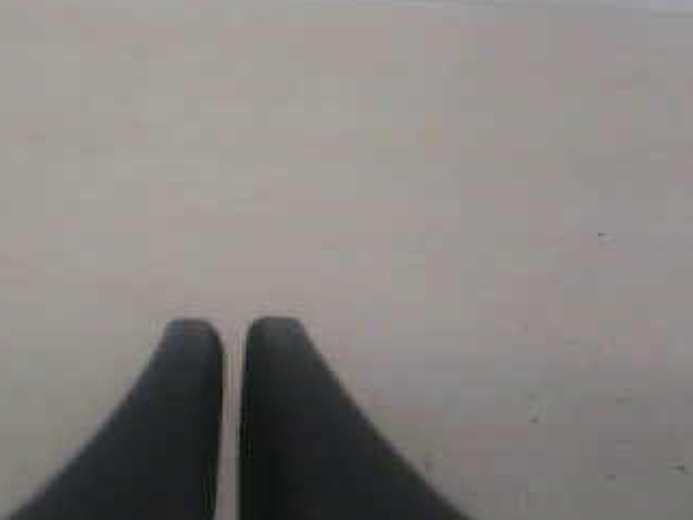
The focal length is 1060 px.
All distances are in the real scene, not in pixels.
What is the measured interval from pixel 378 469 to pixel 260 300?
0.361 m

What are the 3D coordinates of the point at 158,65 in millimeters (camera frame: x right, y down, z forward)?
(-108, -111, 596)

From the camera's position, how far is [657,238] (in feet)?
1.702

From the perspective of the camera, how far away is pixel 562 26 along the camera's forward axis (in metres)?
0.702

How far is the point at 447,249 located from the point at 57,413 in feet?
0.635

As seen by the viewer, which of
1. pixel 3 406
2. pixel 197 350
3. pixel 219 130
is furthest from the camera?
pixel 219 130

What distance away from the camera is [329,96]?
0.592m

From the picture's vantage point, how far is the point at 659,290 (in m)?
0.487

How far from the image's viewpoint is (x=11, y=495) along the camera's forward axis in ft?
1.165

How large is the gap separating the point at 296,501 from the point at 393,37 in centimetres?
60.3

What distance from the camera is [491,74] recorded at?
63.6cm

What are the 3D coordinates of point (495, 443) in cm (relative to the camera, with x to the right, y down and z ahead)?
(5.3, 6.5, 40.0)

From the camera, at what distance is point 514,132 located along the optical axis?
583 millimetres

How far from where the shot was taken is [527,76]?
639mm

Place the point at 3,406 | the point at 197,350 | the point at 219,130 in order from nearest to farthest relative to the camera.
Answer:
the point at 197,350, the point at 3,406, the point at 219,130

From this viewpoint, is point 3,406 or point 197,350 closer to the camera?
point 197,350

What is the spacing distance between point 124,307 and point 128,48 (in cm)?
23.2

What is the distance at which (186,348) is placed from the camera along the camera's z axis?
0.113m

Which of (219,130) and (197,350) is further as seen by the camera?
(219,130)

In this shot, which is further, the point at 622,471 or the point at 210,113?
the point at 210,113

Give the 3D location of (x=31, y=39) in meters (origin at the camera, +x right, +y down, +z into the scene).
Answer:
(-0.186, -0.129, 0.605)

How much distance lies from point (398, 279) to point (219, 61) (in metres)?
0.211

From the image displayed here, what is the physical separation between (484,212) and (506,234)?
0.018m
